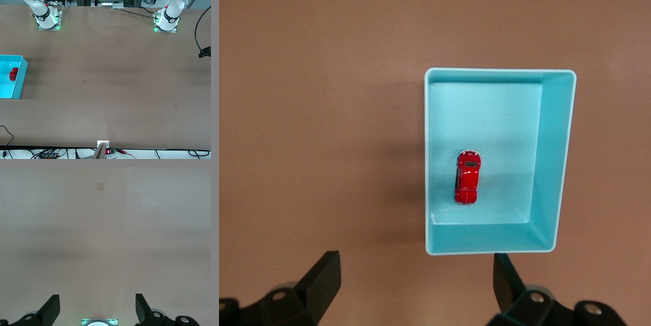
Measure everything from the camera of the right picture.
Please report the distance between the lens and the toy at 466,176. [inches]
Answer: ~19.6 inches
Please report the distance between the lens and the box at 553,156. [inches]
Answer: ~18.6 inches
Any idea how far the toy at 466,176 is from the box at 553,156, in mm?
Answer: ~162 millimeters
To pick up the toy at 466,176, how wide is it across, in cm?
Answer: ~4.2 centimeters
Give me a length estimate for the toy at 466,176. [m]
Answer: ~0.105 meters
